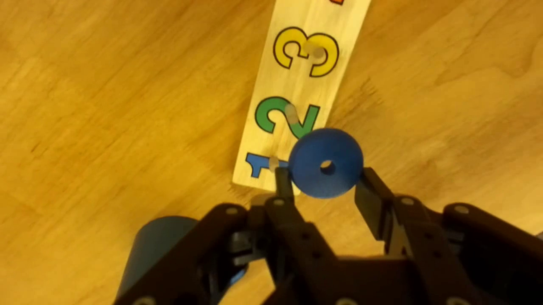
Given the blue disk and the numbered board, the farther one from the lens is the numbered board.
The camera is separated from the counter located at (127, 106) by 0.22 meters.
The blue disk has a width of 0.04 meters.
